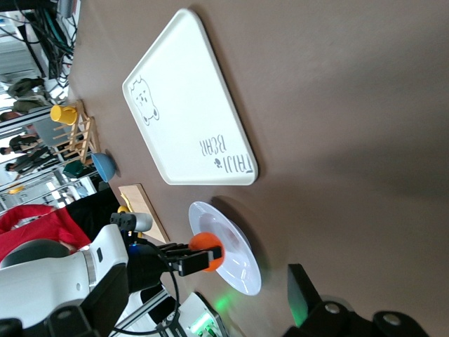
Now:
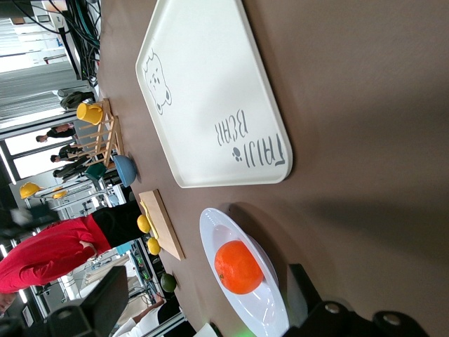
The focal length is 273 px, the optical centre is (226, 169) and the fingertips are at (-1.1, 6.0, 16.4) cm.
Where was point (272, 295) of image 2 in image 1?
[248, 259]
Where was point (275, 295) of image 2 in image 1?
[250, 259]
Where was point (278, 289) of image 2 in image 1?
[252, 254]
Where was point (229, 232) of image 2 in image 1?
[213, 217]
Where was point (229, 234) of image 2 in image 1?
[213, 219]
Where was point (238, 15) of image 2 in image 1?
[214, 70]
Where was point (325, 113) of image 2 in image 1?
[276, 145]
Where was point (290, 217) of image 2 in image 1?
[258, 206]
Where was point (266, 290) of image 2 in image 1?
[242, 256]
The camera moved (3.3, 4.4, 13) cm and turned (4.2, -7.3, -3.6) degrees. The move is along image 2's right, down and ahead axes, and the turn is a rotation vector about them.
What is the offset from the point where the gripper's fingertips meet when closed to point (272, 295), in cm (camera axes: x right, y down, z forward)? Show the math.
Match in image 1: (248, 259)
Lens distortion: small
Corrected for the turn = (248, 259) rotated by (-4.2, 7.3, 3.6) degrees = (278, 286)
Parallax in y = 286 − 295 = -9 px, too small to triangulate
Depth by eye ≈ 33.5 cm
Right of the camera ≈ 5.8 cm
Down from the camera ≈ 15.5 cm
Offset = (right, down, depth) − fingertips = (5.8, 15.5, 33.5) − (-1.1, 6.0, 16.4) = (6.9, 9.5, 17.1) cm
If I closed now, would that point be between the fingertips? no
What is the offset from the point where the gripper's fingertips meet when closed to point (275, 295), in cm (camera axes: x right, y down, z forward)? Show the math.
Match in image 1: (250, 259)
Lens distortion: small
Corrected for the turn = (250, 259) rotated by (-4.2, 7.3, 3.6) degrees = (280, 286)
Parallax in y = 286 − 295 = -9 px, too small to triangulate
Depth by eye ≈ 32.7 cm
Right of the camera = (x − centre x) × depth ÷ focal length = (275 − 226) × 32.7 ÷ 273 = 5.9 cm
Down from the camera = (y − centre y) × depth ÷ focal length = (295 − 169) × 32.7 ÷ 273 = 15.1 cm
Offset = (right, down, depth) − fingertips = (5.9, 15.1, 32.7) − (-1.1, 6.0, 16.4) = (7.0, 9.1, 16.3) cm
If I closed now, would that point be between the fingertips? no
